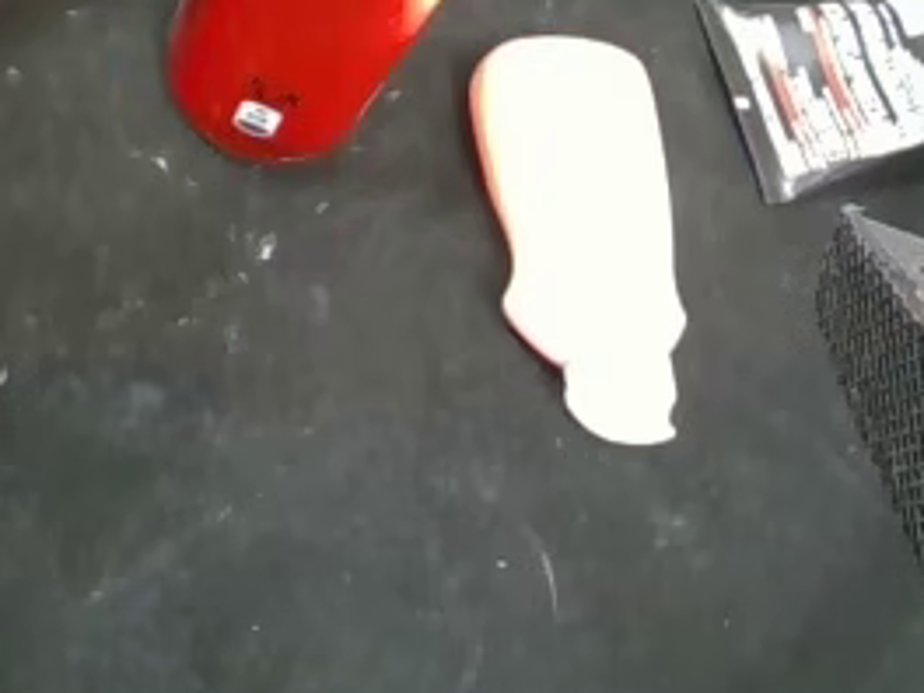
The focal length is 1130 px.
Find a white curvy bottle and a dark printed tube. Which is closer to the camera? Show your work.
White curvy bottle: at (561, 85), depth ≈ 31.9 cm
Dark printed tube: at (866, 78), depth ≈ 37.3 cm
Depths: 31.9 < 37.3
Closer: white curvy bottle
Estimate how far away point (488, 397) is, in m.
0.303
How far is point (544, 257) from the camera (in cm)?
30.0
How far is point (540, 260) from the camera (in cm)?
30.0
